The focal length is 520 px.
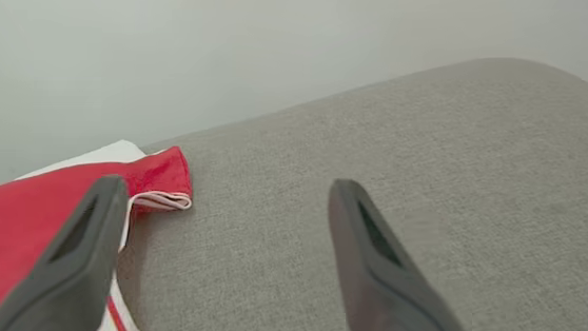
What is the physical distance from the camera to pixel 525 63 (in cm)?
48.8

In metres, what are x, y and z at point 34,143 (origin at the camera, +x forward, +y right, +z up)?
(0.623, -0.333, 0.028)

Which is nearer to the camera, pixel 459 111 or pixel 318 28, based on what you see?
pixel 459 111

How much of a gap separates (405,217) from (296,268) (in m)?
0.067

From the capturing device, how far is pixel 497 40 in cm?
67.4

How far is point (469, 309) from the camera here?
229 millimetres

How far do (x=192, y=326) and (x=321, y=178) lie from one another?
13.3 centimetres

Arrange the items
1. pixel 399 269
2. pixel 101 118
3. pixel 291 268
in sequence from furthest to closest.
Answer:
pixel 101 118 → pixel 291 268 → pixel 399 269

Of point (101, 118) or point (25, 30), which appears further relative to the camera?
point (101, 118)

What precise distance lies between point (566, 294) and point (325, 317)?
0.102 metres

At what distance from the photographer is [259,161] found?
1.213 feet

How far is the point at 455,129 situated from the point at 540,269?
5.49 inches

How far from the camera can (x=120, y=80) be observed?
60.8 centimetres

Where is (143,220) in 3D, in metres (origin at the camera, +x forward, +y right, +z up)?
(0.324, -0.098, -0.036)

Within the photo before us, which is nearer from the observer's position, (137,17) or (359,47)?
(137,17)

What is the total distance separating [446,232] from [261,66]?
16.13 inches

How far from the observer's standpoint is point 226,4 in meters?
0.590

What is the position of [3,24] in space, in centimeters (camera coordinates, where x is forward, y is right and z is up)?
(55.2, -33.3, 16.2)

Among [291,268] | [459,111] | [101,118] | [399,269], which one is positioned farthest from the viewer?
[101,118]

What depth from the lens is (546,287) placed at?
235mm

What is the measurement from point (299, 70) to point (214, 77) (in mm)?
107

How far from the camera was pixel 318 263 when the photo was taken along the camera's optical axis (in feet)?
0.871

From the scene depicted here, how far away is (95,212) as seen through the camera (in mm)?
91
